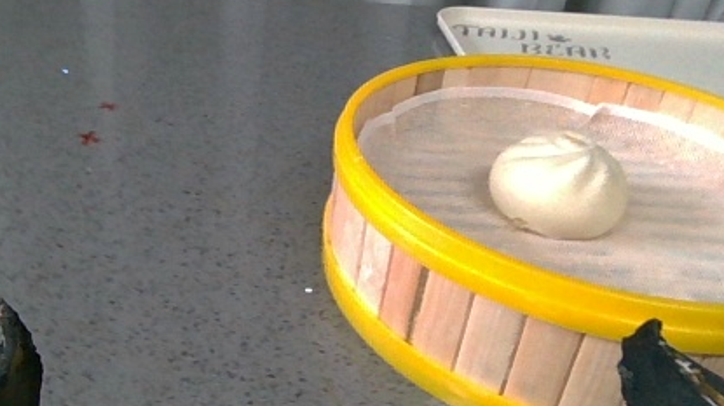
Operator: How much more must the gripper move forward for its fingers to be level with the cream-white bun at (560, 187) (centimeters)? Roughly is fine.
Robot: 18 cm ahead.
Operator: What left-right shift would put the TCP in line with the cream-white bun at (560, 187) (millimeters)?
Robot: Estimate: 118 mm to the right.
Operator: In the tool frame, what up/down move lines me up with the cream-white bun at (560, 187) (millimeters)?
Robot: Move the gripper 69 mm down.
